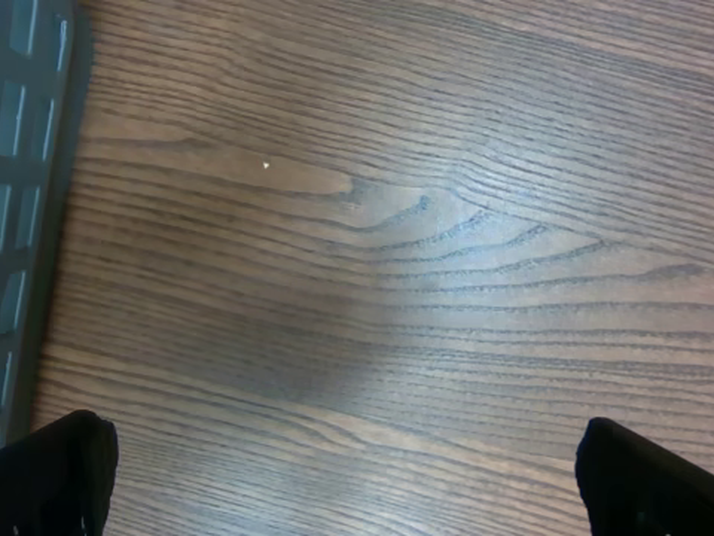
<question>From this vantage point, how far off is the point at 308,274? Tell me briefly.</question>
<answer>Close to 250 millimeters.</answer>
<question>What's the depth of the point at 698,125 in this frame? Tell me briefly.</question>
<answer>Close to 247 millimeters.</answer>
<question>Give the depth of the point at 405,280 relative to the camera. Tell me briefly.</question>
<answer>Depth: 252 millimeters.</answer>
<question>What is the depth value of the point at 524,509? Tell me briefly.</question>
<answer>Maybe 267 millimeters.</answer>
<question>How far back from the lens is the point at 613,139? Tell me briefly.</question>
<answer>About 247 millimeters.</answer>
<question>Estimate the camera's range to the point at 582,295. Answer in a sentence.</question>
<answer>It's 255 millimeters away.</answer>
<question>Give me the depth of the point at 435,328. Tell me briefly.</question>
<answer>Somewhere near 255 millimeters.</answer>
